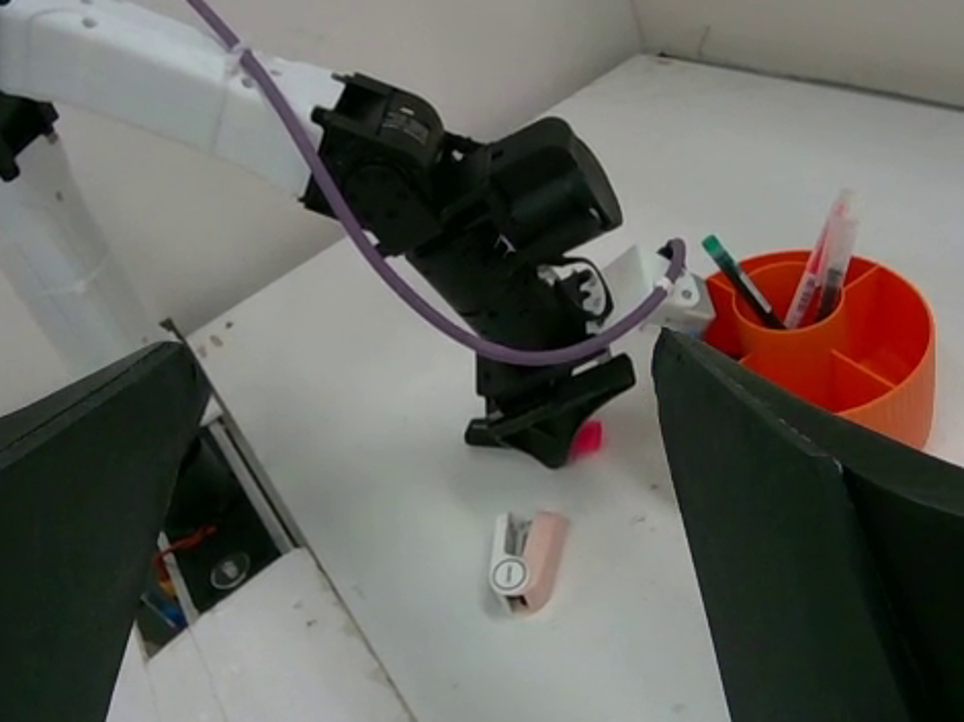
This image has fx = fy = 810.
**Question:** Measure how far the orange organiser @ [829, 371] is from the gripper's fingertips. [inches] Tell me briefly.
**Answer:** Around 15 in to the orange organiser.

